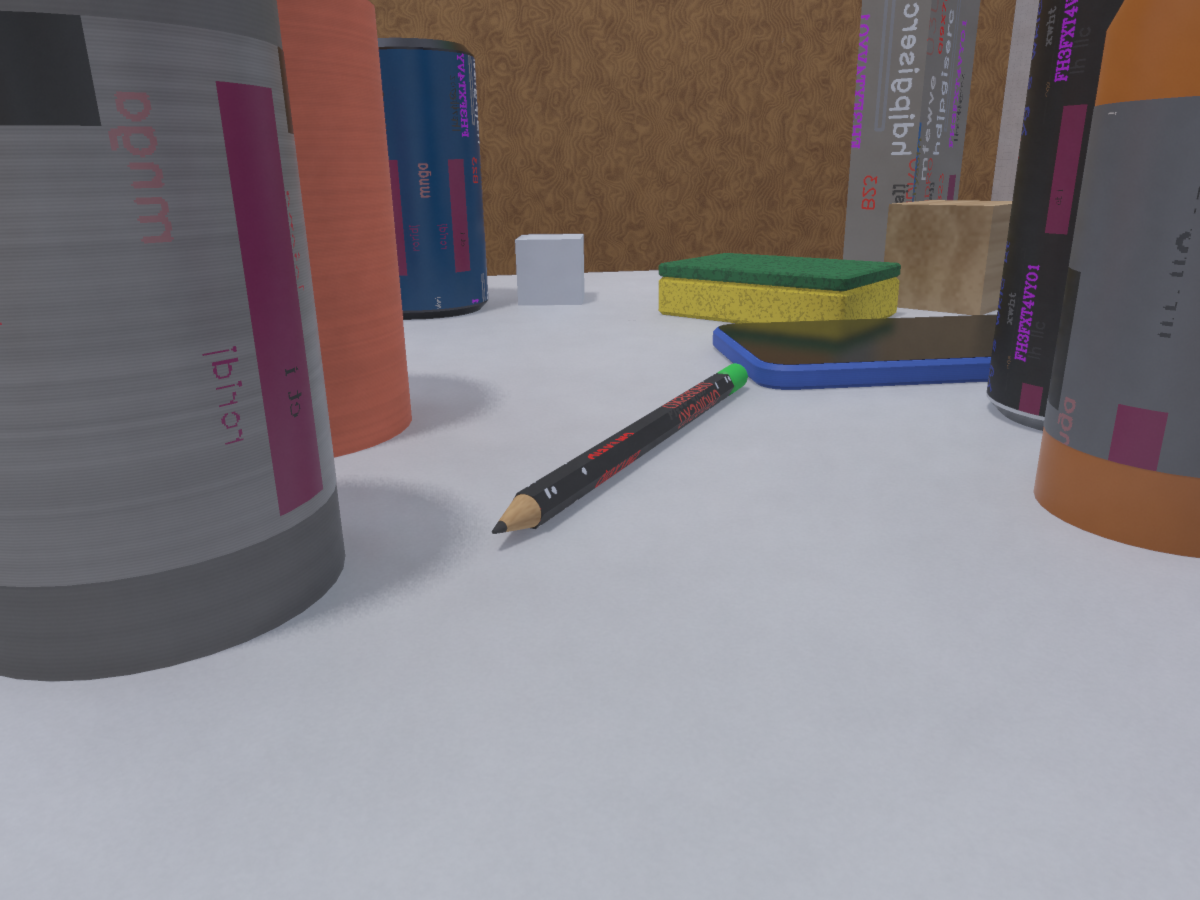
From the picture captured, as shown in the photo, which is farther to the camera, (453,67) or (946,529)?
(453,67)

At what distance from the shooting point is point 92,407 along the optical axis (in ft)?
0.357

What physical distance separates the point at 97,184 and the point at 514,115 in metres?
0.739

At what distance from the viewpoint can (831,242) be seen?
86.6 cm

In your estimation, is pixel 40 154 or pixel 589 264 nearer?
pixel 40 154

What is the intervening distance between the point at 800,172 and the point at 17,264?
2.709 ft

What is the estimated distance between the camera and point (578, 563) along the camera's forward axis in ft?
0.500

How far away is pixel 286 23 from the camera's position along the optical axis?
180 millimetres

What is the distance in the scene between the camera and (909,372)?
26.7 centimetres

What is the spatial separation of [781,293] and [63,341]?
0.973ft

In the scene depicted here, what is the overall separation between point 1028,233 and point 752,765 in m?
0.172

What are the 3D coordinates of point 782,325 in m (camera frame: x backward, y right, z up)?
(-0.328, 0.071, 0.048)

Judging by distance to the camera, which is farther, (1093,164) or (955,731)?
(1093,164)

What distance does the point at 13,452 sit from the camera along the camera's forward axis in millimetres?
109

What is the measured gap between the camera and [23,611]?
0.381 feet

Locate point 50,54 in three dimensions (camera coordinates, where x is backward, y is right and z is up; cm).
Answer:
(-9.7, -6.3, 4.6)

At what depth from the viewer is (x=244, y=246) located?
11.8cm
